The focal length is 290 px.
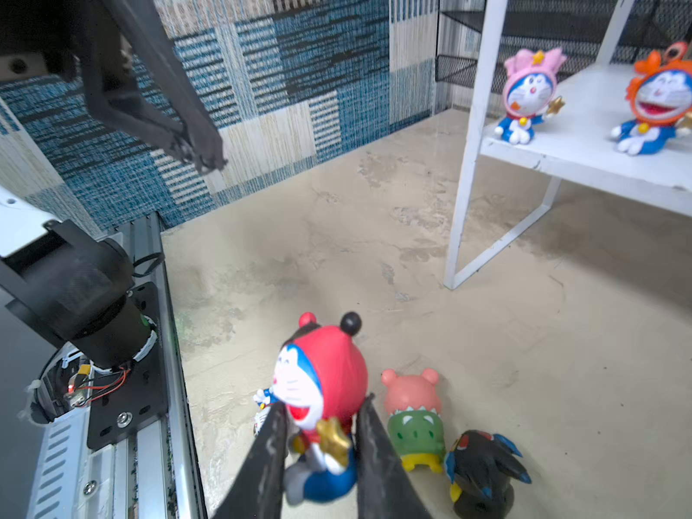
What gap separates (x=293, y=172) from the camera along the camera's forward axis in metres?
0.674

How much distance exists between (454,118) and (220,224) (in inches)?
22.18

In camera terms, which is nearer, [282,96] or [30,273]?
[30,273]

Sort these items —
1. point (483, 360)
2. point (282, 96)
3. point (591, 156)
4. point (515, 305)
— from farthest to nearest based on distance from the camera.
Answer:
point (282, 96) → point (515, 305) → point (483, 360) → point (591, 156)

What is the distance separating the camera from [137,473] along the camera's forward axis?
0.246m

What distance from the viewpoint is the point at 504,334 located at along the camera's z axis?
0.299 m

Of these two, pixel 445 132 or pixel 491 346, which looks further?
pixel 445 132

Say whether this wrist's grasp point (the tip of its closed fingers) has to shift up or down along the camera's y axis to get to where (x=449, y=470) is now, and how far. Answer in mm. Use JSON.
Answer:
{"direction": "down", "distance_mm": 72}

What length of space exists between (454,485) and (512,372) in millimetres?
116

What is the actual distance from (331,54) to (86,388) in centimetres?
64.4

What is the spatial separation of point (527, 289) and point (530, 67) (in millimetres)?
215

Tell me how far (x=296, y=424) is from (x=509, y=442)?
17.3 cm

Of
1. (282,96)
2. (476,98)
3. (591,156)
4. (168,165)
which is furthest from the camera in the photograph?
(282,96)

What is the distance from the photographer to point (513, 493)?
20.1 centimetres

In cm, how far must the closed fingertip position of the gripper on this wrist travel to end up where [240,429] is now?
20.7

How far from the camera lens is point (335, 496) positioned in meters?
0.078

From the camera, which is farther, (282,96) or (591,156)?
(282,96)

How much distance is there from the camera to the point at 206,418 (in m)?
0.266

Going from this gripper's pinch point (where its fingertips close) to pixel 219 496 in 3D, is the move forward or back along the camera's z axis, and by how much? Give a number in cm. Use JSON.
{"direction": "forward", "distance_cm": 12.9}

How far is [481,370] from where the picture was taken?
0.277 metres

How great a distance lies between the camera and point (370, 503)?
0.067m

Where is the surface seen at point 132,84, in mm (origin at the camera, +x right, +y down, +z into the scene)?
(-95, -73, 120)

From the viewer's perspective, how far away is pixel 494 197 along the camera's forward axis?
1.500ft

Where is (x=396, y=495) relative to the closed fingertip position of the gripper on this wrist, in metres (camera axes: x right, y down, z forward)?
(0.020, -0.004, -0.033)

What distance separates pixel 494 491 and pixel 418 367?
11.4cm

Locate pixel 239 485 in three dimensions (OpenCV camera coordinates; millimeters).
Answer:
(-23, 45, 61)

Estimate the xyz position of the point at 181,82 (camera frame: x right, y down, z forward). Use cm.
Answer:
(-5.5, -5.5, 9.3)
